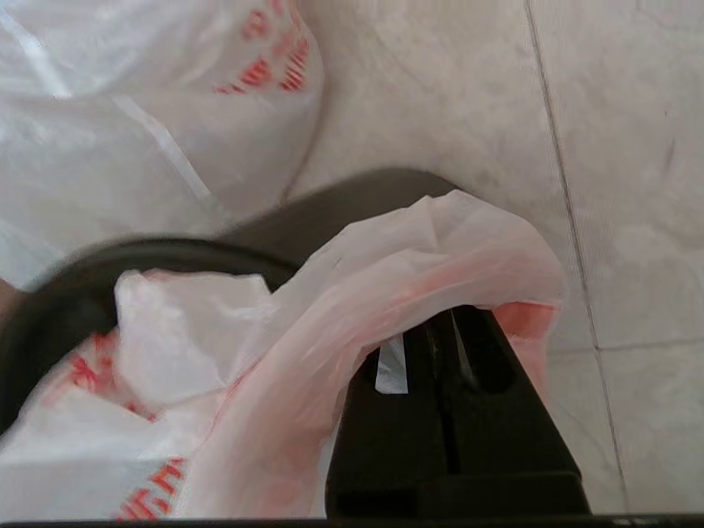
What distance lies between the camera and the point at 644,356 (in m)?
0.369

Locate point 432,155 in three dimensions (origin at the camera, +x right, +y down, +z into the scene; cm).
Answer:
(7.0, -9.3, 40.6)

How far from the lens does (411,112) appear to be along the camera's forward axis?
403mm

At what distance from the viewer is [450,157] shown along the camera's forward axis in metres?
0.399

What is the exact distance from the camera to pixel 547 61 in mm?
349

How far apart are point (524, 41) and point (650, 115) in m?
0.108

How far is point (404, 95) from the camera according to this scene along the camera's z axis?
401 mm

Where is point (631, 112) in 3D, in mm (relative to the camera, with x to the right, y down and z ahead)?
(206, -111, 333)

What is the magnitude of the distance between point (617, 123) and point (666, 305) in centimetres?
14.6

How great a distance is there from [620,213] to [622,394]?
15.5 cm

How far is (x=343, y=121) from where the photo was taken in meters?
0.429

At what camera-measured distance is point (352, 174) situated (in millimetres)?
442

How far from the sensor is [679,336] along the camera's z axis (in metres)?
0.353

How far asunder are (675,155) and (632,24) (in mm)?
98

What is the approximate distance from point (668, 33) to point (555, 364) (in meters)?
0.269

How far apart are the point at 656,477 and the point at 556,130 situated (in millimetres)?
307

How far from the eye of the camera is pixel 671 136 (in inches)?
12.82

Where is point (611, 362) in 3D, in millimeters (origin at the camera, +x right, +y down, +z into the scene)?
(218, 83, 381)
